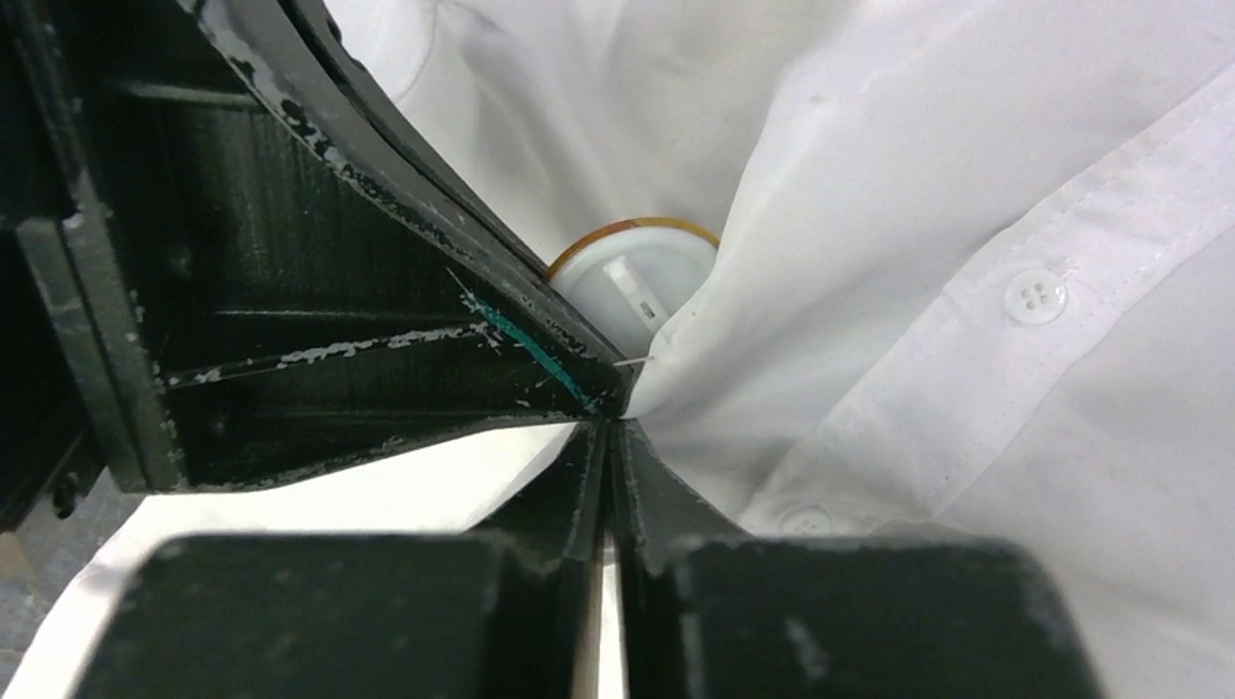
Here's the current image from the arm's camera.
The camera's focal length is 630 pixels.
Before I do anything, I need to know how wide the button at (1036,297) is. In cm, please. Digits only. 1.3
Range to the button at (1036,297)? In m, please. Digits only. 0.133
